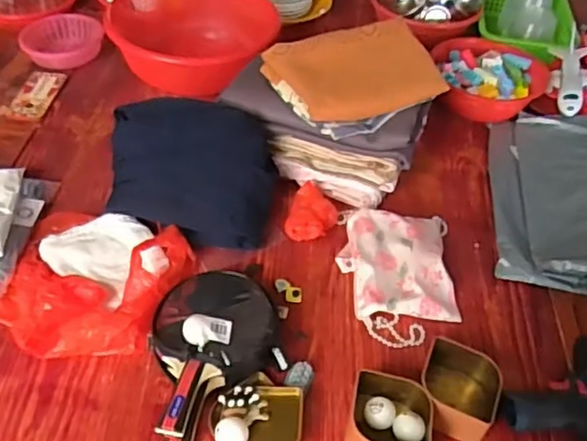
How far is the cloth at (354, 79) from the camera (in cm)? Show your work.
Edges: (276, 92), (432, 58)
True size ≈ 26.5 cm
Size in the image = √((432 - 276)² + (92 - 58)²) = 160 px
Focal length ≈ 630 px
Distance from the camera = focal length · true size / size in the image = 630 · 26.5 / 160 = 104.3 cm
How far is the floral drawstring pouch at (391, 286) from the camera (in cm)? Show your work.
Edges: (396, 213), (396, 347)
True size ≈ 20.5 cm
Size in the image = 347 - 213 = 134 px
Distance from the camera = focal length · true size / size in the image = 630 · 20.5 / 134 = 96.4 cm
